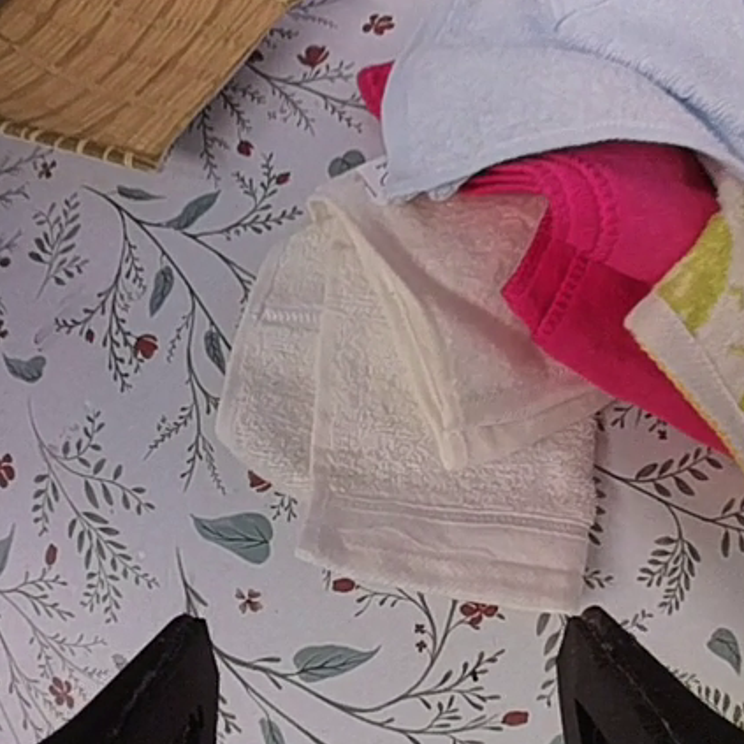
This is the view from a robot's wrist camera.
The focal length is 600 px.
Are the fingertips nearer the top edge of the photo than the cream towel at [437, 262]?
No.
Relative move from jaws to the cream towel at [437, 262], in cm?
Right: 1.9 cm, up: 2.2 cm and forward: 13.7 cm.
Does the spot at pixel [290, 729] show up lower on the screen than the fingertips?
Yes.
